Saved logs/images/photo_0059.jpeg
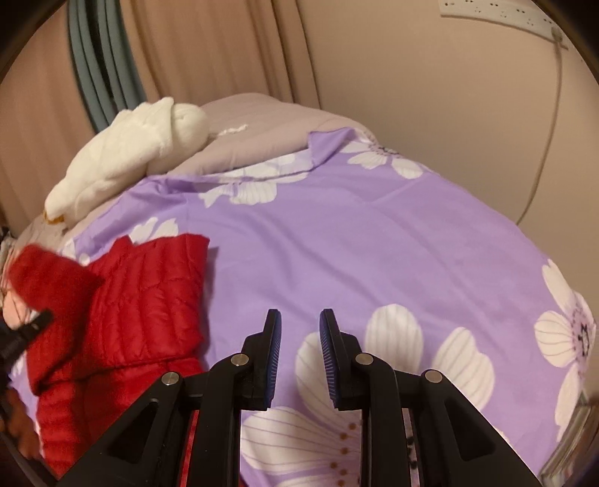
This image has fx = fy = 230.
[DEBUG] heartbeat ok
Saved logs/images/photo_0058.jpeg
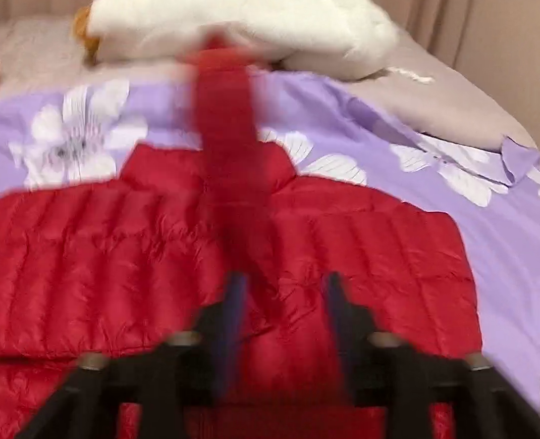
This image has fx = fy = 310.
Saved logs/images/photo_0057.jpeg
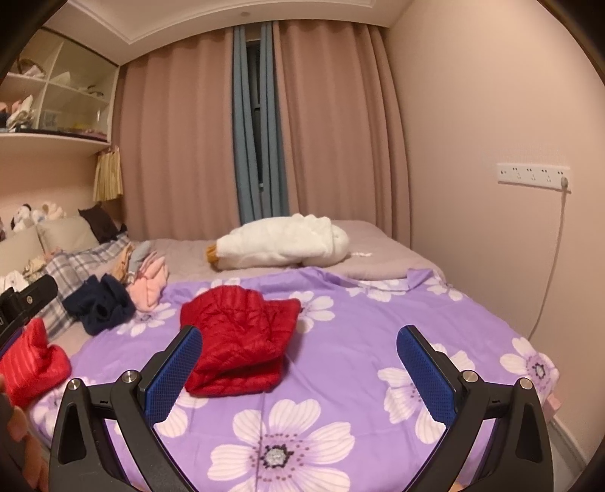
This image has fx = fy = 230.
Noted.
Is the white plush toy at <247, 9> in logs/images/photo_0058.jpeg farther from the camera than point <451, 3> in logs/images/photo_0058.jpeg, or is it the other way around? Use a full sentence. Given the white plush toy at <247, 9> in logs/images/photo_0058.jpeg and point <451, 3> in logs/images/photo_0058.jpeg, the farther one from the lens is point <451, 3> in logs/images/photo_0058.jpeg.
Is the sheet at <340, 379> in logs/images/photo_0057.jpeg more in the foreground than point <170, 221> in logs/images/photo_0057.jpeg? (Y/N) Y
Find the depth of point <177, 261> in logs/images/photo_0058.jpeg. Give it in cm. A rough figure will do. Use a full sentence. Point <177, 261> in logs/images/photo_0058.jpeg is at a depth of 23 cm.
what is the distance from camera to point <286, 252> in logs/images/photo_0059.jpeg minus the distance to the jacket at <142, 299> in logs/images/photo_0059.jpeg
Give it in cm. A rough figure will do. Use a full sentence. From the camera, point <286, 252> in logs/images/photo_0059.jpeg is more distant than the jacket at <142, 299> in logs/images/photo_0059.jpeg by 8 cm.
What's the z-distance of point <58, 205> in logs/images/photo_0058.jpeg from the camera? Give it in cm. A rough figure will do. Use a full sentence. The camera depth at point <58, 205> in logs/images/photo_0058.jpeg is 25 cm.
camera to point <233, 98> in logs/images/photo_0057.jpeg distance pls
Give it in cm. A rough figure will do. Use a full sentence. Along the camera's viewing axis, point <233, 98> in logs/images/photo_0057.jpeg is 130 cm out.
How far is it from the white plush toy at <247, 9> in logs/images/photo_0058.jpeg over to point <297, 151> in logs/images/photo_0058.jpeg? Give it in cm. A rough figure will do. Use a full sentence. In the real scene, the white plush toy at <247, 9> in logs/images/photo_0058.jpeg and point <297, 151> in logs/images/photo_0058.jpeg are separated by 24 cm, point to point.
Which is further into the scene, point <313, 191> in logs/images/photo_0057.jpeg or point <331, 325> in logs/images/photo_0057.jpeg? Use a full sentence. Of point <313, 191> in logs/images/photo_0057.jpeg and point <331, 325> in logs/images/photo_0057.jpeg, the one sitting further away is point <313, 191> in logs/images/photo_0057.jpeg.
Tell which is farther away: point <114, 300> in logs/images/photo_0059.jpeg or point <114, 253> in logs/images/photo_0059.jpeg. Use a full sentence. Of point <114, 300> in logs/images/photo_0059.jpeg and point <114, 253> in logs/images/photo_0059.jpeg, the one with the larger depth is point <114, 253> in logs/images/photo_0059.jpeg.
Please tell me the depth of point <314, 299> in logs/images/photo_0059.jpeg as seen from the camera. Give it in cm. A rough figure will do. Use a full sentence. The distance from the camera to point <314, 299> in logs/images/photo_0059.jpeg is 23 cm.
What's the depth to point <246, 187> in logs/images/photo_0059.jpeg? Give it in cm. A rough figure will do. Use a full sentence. The z-distance from the camera to point <246, 187> in logs/images/photo_0059.jpeg is 37 cm.
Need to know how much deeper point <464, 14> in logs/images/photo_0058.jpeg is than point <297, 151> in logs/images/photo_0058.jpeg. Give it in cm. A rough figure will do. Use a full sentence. The range offset of point <464, 14> in logs/images/photo_0058.jpeg beyond point <297, 151> in logs/images/photo_0058.jpeg is 55 cm.
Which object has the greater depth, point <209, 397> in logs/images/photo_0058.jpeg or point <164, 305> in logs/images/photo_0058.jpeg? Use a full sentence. Comparing how far point <209, 397> in logs/images/photo_0058.jpeg and point <164, 305> in logs/images/photo_0058.jpeg are from the camera, the farther is point <164, 305> in logs/images/photo_0058.jpeg.
